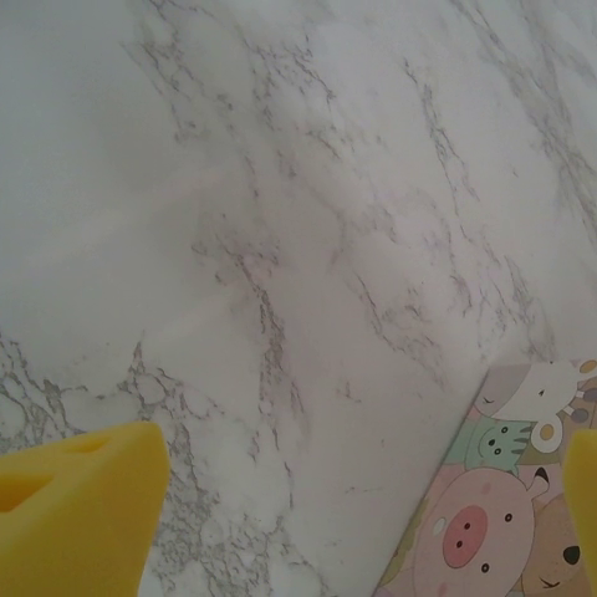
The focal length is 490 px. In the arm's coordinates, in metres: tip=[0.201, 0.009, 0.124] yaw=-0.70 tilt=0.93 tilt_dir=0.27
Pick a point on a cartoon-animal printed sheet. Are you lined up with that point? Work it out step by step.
Cartoon-animal printed sheet: pixel (489, 534)
Going straight down, the gripper lands at: (182, 424)
Offset right in the picture ≈ 0.122 m
Offset up in the picture ≈ -0.047 m
Picture right, in the arm's axes = (cos(yaw), sin(yaw)) = (cos(-0.70), sin(-0.70)) = (0.765, -0.644)
Picture up, in the arm's axes = (-sin(yaw), cos(yaw)) = (0.644, 0.765)
Move = offset right × picture right + offset up × picture up = 0.122 × (0.765, -0.644) + (-0.047) × (0.644, 0.765) = (0.063, -0.115) m
Goal = tip + move = (0.201, 0.009) + (0.063, -0.115) = (0.264, -0.106) m
Distance to move = √(0.063² + (-0.115)²) = 0.131 m
Lined up (within 0.02 m)? 0.131 ≥ 0.02, so no
